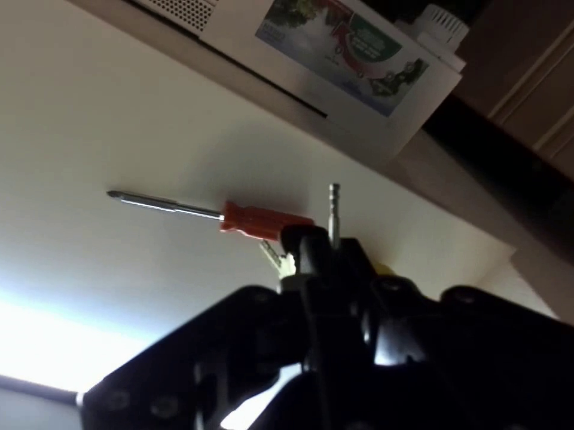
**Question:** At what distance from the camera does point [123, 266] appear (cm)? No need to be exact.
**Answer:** Approximately 43cm.

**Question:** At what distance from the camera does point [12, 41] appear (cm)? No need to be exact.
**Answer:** Approximately 30cm.

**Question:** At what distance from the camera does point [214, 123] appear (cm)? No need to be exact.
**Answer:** Approximately 36cm.

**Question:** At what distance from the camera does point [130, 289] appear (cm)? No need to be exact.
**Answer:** Approximately 45cm.

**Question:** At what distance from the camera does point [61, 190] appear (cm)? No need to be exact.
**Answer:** Approximately 37cm.

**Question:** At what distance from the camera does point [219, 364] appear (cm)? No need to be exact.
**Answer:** Approximately 10cm.

